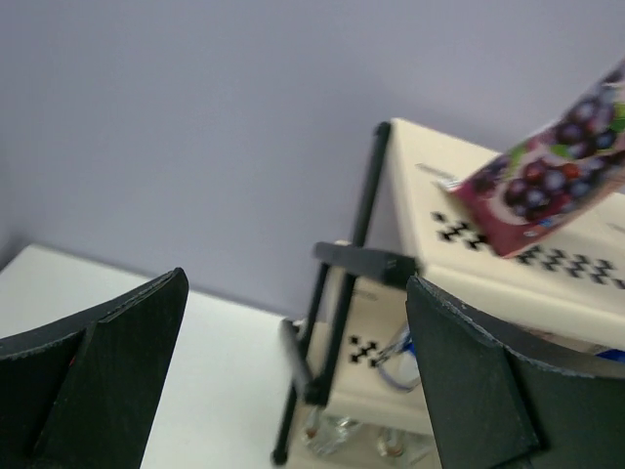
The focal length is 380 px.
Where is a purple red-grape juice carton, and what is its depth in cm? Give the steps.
Location: (562, 170)
Opposite edges: (539, 131), (591, 206)
Apparent span = sqrt((591 - 539)**2 + (206 - 131)**2) = 91 px
Physical span ~ 6.4 cm
Distance = focal length * physical span / apparent span = 380 * 6.4 / 91 = 26.7 cm
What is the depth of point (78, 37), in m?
0.450
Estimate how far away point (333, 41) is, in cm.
43.3
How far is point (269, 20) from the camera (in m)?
0.424
